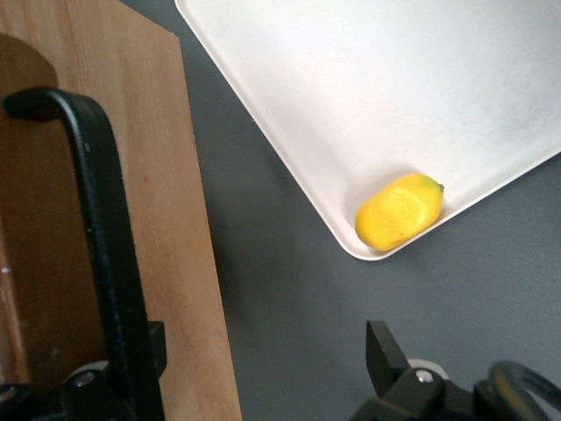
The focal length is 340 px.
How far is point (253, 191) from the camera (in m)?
0.383
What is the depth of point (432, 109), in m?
0.304
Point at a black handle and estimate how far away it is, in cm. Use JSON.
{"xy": [133, 376], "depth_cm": 10.9}
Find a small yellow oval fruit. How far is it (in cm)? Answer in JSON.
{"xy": [406, 206], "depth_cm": 28.0}
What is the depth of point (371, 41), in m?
0.317
